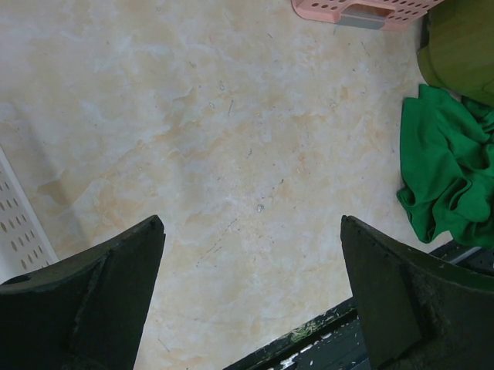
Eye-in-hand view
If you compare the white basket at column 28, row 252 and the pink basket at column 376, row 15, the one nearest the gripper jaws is the white basket.
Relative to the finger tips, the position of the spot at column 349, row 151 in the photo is higher.
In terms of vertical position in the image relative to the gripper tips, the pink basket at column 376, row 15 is further up.
